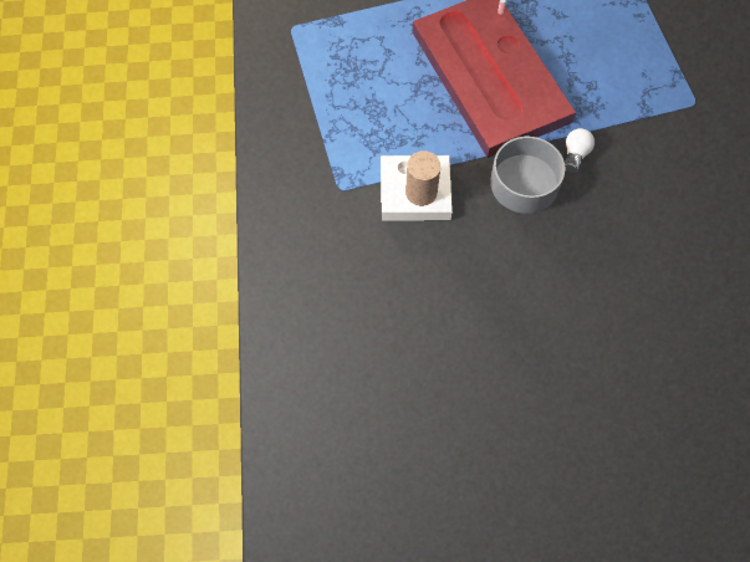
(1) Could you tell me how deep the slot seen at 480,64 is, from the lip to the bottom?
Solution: 9 millimeters
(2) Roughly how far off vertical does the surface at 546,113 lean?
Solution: 90 degrees
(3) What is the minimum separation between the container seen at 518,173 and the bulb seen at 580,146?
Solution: 6 millimeters
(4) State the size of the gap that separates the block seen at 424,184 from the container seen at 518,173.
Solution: 46 millimeters
